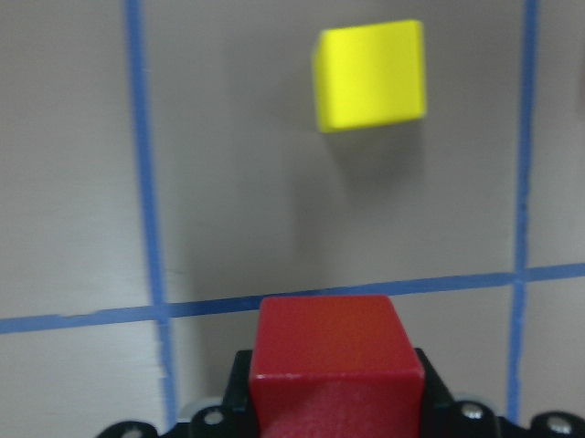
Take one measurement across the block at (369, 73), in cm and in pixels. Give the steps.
True size: about 5.0 cm
Endpoints: (364, 25), (375, 125)
Apparent size = sqrt((375 - 364)^2 + (125 - 25)^2) = 101 px
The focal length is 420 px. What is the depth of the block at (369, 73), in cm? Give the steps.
Depth = focal length * true size / apparent size = 420 * 5.0 / 101 = 20.8 cm
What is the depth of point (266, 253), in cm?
27.7
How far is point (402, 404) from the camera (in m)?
0.126
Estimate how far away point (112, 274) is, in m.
0.272
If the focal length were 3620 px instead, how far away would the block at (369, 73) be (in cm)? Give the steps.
Depth = focal length * true size / apparent size = 3620 * 5.0 / 101 = 179.2 cm
